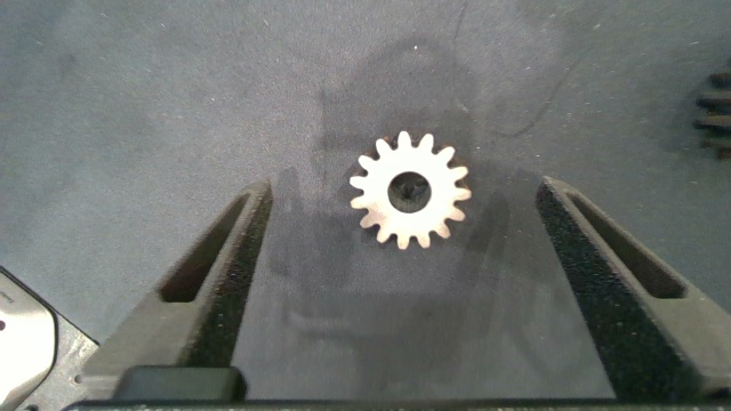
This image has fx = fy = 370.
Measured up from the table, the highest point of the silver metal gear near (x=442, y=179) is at 2.4 cm.
